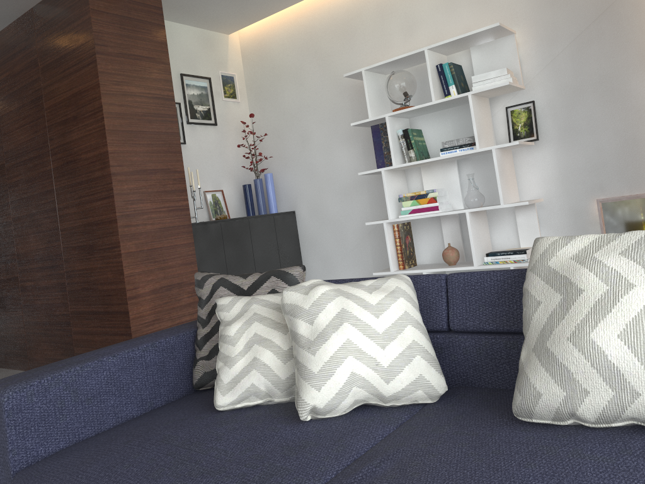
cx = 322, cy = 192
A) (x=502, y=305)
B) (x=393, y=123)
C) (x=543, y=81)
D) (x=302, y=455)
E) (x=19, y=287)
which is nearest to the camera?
(x=302, y=455)

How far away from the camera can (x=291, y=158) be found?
4746 millimetres

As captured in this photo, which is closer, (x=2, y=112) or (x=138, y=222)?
(x=138, y=222)

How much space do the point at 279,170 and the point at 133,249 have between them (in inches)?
67.5

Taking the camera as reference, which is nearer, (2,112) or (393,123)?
(393,123)

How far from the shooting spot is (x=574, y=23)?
3335mm

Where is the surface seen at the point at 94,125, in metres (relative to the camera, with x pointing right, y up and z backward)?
(-1.41, 0.41, -3.45)

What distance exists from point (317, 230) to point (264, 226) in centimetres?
47

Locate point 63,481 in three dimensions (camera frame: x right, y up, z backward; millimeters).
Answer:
(-596, -667, -1282)

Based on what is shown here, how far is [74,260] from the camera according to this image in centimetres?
369

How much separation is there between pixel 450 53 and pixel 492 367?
2717 mm

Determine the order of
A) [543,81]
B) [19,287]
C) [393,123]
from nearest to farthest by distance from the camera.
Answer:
[543,81] < [393,123] < [19,287]

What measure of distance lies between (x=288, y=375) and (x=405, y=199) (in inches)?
93.3

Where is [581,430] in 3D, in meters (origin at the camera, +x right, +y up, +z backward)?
(0.52, -0.48, -1.12)

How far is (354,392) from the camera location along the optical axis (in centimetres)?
141

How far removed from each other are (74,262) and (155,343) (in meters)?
2.16

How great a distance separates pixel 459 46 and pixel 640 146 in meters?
1.24

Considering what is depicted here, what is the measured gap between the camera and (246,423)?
144cm

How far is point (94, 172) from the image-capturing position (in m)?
3.48

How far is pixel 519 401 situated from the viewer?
1194 mm

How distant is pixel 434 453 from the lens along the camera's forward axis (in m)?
1.14

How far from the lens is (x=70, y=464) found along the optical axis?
1373mm

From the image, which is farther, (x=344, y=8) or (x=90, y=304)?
(x=344, y=8)
